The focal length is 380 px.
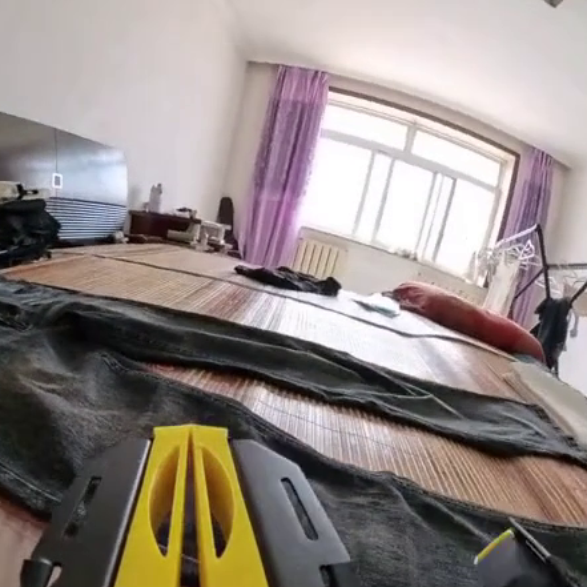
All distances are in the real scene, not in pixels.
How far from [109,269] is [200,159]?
3088 millimetres

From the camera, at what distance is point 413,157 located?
186.52 inches

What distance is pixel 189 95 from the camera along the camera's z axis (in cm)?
344.1

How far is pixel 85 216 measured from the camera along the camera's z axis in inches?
87.65

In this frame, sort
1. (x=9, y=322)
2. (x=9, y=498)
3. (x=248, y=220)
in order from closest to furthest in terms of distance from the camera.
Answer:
(x=9, y=498), (x=9, y=322), (x=248, y=220)

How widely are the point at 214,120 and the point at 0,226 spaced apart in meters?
3.673

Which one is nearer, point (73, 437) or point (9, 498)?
point (9, 498)

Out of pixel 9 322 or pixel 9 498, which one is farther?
pixel 9 322

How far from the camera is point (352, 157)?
4809 millimetres

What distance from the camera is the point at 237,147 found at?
475.7 centimetres

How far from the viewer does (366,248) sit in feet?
16.085

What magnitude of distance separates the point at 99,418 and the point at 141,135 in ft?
9.876

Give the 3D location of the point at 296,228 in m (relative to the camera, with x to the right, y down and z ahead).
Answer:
(0.049, -0.802, 4.784)

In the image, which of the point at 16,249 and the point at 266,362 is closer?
the point at 266,362

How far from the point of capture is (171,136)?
3.308m

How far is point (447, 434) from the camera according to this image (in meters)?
0.627

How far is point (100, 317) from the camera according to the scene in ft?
1.886

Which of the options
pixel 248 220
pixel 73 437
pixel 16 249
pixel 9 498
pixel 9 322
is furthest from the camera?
pixel 248 220

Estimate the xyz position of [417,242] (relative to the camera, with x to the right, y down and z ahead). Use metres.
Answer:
(1.556, -0.689, 4.855)

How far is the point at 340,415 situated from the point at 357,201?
456.2cm

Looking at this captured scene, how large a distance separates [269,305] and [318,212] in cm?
387.5

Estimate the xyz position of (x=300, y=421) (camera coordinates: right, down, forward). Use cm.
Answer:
(1.4, 17.7, 51.9)

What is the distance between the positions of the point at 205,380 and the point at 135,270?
2.976 feet
